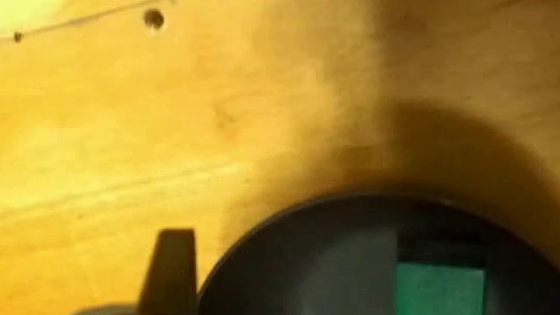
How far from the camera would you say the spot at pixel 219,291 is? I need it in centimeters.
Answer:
34.7
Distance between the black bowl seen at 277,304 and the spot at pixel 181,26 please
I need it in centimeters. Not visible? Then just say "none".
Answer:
13.9
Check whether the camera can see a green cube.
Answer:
Yes.
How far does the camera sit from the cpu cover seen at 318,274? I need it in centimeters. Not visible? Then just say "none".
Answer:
none
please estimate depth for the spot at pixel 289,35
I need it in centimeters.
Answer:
34.6
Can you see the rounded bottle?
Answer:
No.
